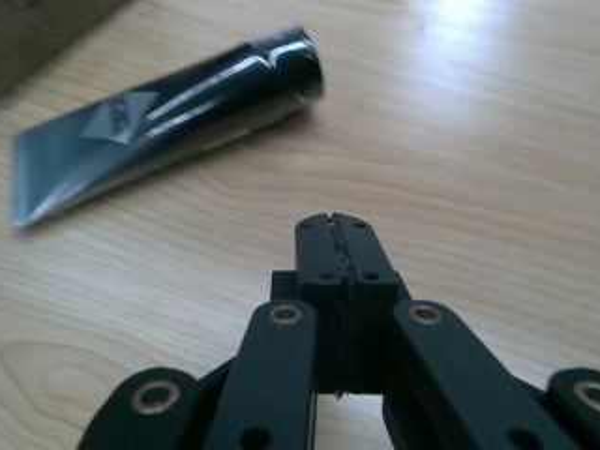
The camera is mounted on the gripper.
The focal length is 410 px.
In this picture, how far from the camera is the tube at column 171, row 113? -> around 17.3 centimeters
In this picture, how far from the camera is the spot at column 102, row 276? -> around 15.6 centimeters
In this picture, how far from the camera is the spot at column 366, row 398? -> around 13.5 centimeters
In this picture, how far from the camera is the spot at column 452, row 300? -> around 15.5 centimeters
In this picture, how far from the camera is the spot at column 585, row 362? -> around 14.3 centimeters
In this picture, how far from the camera is the spot at column 263, row 201? -> around 17.8 centimeters
Please report the distance between the lens and the spot at column 312, row 47. -> around 17.9 centimeters
